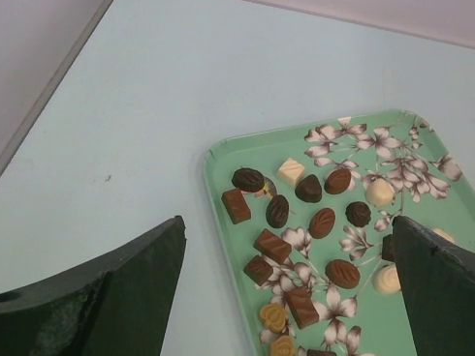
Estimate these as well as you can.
Would it be wrong to say the part of the tray at (391, 144) is in the left half of the picture?
yes

In a vertically flipped version of this photo, is the tray at (391, 144) on the left or right?
right

